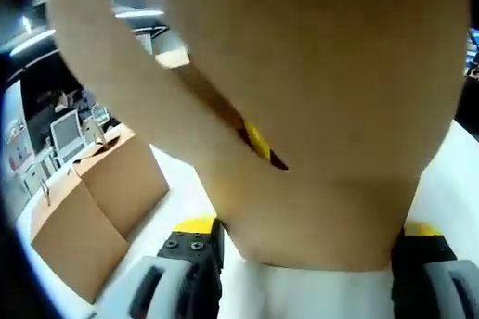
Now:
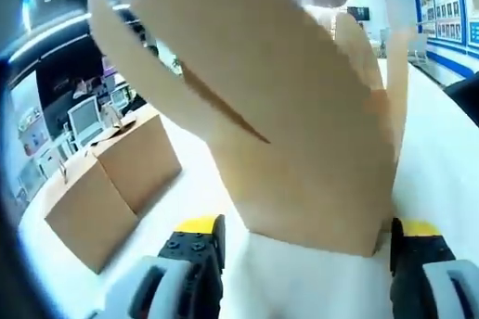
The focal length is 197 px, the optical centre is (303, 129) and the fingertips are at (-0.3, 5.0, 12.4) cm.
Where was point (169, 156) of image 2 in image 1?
[155, 175]
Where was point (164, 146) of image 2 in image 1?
[150, 165]
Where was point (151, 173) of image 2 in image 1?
[138, 194]
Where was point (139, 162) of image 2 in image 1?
[125, 182]
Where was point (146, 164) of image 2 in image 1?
[131, 184]
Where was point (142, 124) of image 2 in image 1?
[126, 141]
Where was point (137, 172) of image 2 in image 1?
[123, 193]
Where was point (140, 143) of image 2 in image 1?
[125, 161]
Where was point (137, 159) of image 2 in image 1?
[122, 179]
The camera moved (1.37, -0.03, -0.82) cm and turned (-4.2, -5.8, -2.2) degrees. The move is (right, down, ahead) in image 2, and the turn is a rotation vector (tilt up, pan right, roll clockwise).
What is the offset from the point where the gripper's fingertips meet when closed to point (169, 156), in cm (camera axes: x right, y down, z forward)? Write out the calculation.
In image 1: (155, 175)
Lens distortion: too large to triangulate
Depth ≈ 20.1 cm
Right of the camera ≈ -16.6 cm
Down from the camera ≈ 3.3 cm
From the fingertips = (right, down, depth) − fingertips = (-16.6, 3.3, 20.1) − (-0.3, 5.0, 12.4) = (-16.3, -1.7, 7.7) cm
Is that point where the fingertips would close? no
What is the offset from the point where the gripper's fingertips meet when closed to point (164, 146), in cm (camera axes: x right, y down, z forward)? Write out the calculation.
In image 1: (150, 165)
Lens distortion: too large to triangulate
Depth ≈ 19.4 cm
Right of the camera ≈ -16.7 cm
Down from the camera ≈ 2.1 cm
From the fingertips = (right, down, depth) − fingertips = (-16.7, 2.1, 19.4) − (-0.3, 5.0, 12.4) = (-16.4, -2.9, 7.0) cm
Is that point where the fingertips would close? no
